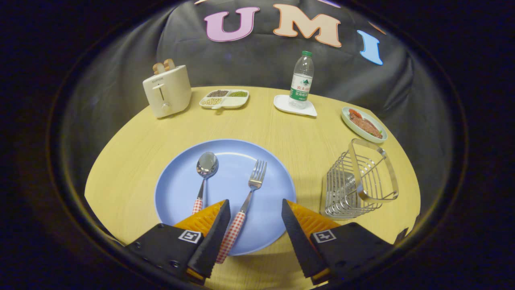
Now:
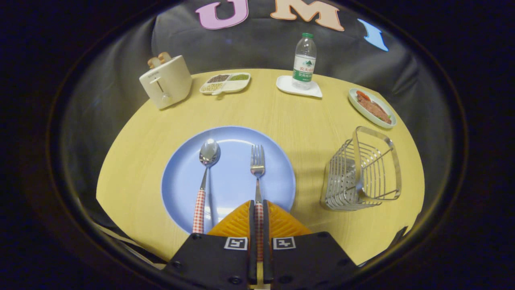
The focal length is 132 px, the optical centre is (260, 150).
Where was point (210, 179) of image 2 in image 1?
[207, 189]
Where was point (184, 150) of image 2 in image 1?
[181, 160]
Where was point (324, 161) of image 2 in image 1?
[320, 176]
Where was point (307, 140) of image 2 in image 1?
[303, 156]
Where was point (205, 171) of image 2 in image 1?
[203, 182]
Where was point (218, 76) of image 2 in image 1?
[217, 91]
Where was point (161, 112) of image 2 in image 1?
[159, 121]
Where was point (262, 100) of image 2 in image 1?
[260, 117]
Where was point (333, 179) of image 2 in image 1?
[331, 191]
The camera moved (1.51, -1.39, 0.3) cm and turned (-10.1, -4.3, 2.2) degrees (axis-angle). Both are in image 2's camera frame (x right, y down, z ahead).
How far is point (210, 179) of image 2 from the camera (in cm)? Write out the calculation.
Match in image 1: (207, 189)
Lens distortion: too large to triangulate
Depth: about 20.6 cm
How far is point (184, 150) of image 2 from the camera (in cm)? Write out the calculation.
Match in image 1: (181, 160)
Lens distortion: too large to triangulate
Depth: about 21.5 cm
